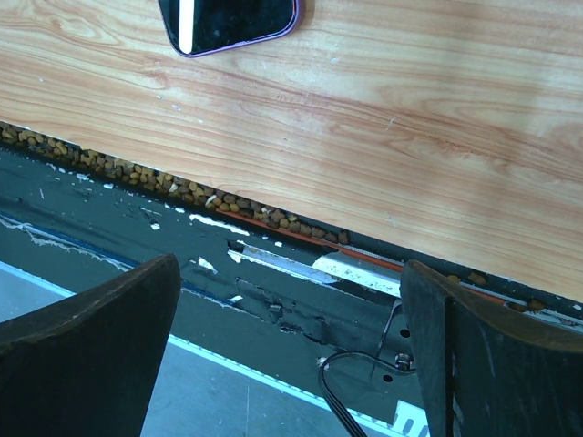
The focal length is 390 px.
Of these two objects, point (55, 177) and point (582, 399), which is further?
point (55, 177)

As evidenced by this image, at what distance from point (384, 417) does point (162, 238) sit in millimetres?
198

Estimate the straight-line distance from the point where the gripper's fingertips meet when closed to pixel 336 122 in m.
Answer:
0.081

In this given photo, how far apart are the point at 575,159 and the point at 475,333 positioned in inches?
4.88

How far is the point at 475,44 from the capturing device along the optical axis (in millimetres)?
156

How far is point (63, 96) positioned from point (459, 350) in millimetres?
269

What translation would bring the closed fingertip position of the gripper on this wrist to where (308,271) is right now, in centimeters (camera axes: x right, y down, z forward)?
(1.2, 1.6, 9.1)

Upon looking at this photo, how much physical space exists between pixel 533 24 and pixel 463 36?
0.083 ft

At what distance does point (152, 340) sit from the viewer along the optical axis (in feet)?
0.406

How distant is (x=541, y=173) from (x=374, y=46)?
92mm

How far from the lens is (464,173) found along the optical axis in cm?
17.9

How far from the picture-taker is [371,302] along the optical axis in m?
0.233

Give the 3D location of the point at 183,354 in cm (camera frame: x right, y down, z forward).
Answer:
(-8.8, 11.2, 32.3)

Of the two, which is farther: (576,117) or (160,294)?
(576,117)

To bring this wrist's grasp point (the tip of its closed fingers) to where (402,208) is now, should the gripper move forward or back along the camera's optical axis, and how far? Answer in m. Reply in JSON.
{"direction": "forward", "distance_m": 0.049}

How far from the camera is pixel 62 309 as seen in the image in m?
0.093

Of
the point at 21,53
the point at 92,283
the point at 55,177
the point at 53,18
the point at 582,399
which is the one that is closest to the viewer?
the point at 582,399

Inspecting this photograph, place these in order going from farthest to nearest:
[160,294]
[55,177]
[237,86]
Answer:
1. [55,177]
2. [237,86]
3. [160,294]

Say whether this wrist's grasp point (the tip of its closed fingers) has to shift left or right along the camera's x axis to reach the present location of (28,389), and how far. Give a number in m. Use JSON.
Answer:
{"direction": "left", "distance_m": 0.046}

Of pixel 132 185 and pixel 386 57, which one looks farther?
pixel 132 185

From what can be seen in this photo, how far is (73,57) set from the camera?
0.773 feet

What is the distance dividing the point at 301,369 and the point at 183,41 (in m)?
0.220

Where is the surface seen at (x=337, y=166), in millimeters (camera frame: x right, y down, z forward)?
(24, -27, 202)

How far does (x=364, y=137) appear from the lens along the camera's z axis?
0.622 ft

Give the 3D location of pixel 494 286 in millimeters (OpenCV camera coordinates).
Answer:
(109, 36, 205)

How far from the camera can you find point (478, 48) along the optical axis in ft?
0.512

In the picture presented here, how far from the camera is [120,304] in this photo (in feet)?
0.340
